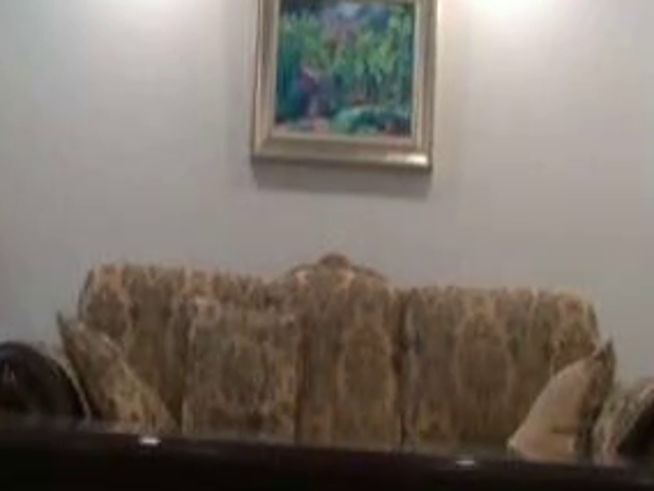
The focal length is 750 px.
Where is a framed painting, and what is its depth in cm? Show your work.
Position in the image: (344, 68)
Opposite edges: (253, 63), (433, 73)
Span in the image = sqrt((433 - 253)^2 + (73 - 63)^2) = 180 px
Real span ≈ 78.4 cm
Depth = focal length * real span / span in the image = 750 * 78.4 / 180 = 326.7 cm
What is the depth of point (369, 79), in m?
3.254
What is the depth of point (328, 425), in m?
2.683
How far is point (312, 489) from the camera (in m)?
1.110
